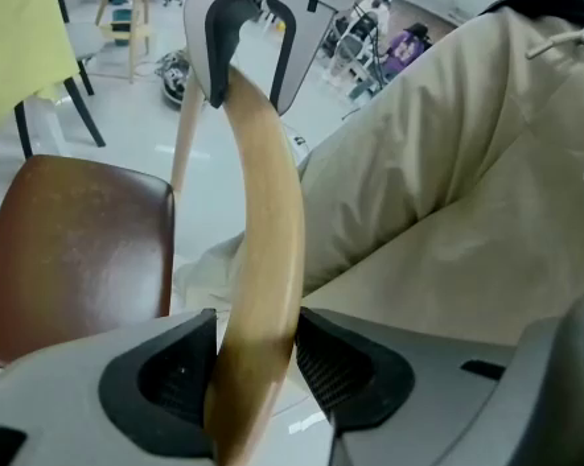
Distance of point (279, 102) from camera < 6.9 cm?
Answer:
nope
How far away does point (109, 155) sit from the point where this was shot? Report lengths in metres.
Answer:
approximately 0.657 m
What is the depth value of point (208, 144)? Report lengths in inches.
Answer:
approximately 40.4 in
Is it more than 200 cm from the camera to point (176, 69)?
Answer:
nope
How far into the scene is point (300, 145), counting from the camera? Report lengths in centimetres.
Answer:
approximately 144.3 cm
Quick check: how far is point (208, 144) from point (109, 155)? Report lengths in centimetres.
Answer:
approximately 55.0 cm
